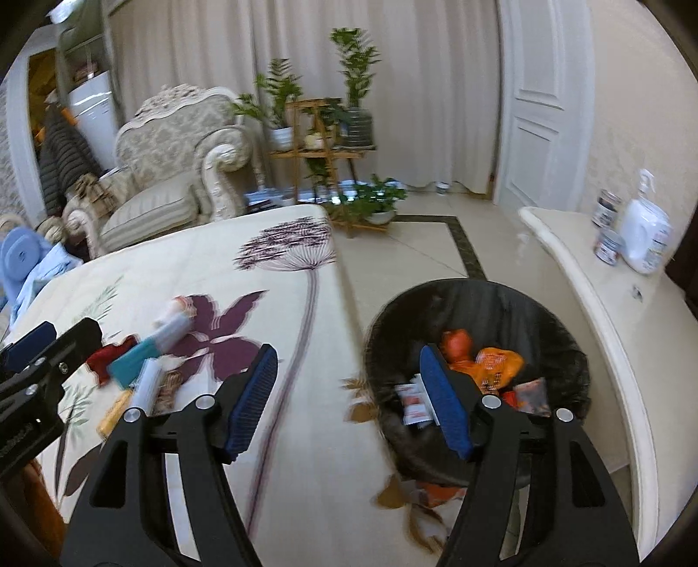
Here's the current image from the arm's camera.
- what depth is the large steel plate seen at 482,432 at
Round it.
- Not in this picture
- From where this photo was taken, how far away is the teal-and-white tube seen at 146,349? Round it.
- 16 centimetres
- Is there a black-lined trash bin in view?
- Yes
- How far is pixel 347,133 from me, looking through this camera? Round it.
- 114 centimetres
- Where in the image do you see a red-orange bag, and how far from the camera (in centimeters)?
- 456,343, 31 centimetres
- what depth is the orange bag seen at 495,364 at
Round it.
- 26 centimetres
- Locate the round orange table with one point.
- Can't see any round orange table
